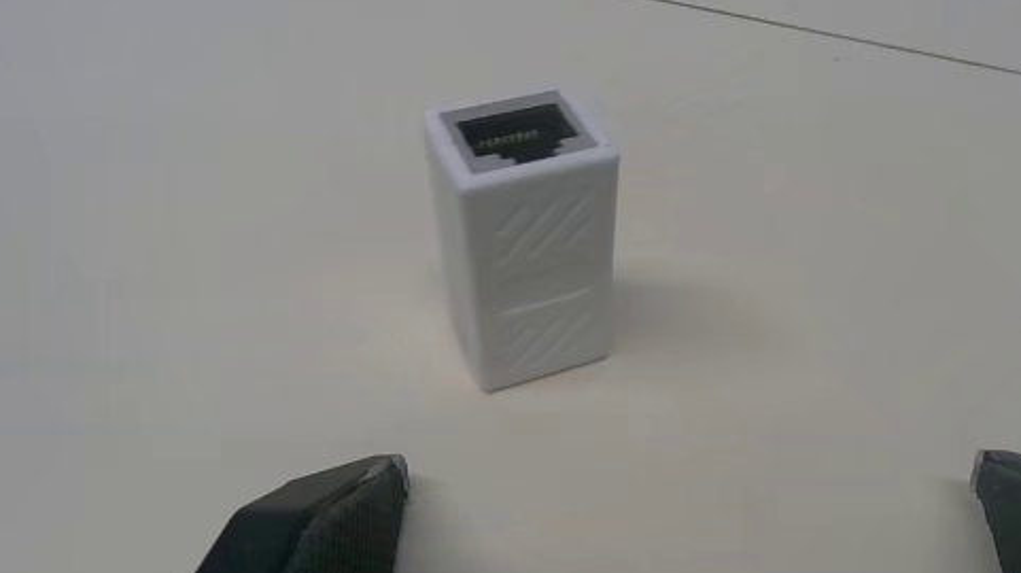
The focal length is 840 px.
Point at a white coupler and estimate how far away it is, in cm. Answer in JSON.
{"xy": [521, 240], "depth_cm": 9.8}
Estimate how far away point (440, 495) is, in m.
0.104
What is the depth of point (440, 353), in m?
0.117
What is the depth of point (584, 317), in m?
0.110
